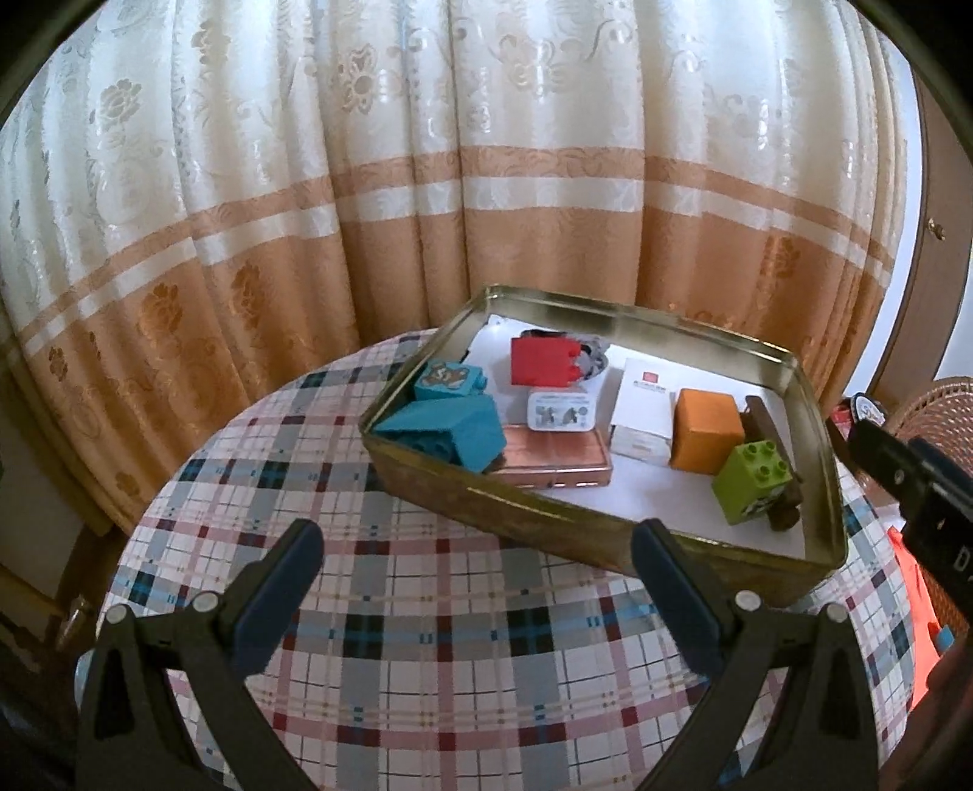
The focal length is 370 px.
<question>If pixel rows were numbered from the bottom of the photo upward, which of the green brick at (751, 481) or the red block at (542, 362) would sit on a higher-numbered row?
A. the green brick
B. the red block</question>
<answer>B</answer>
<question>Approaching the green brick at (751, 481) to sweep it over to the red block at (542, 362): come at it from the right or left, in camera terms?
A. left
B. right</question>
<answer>B</answer>
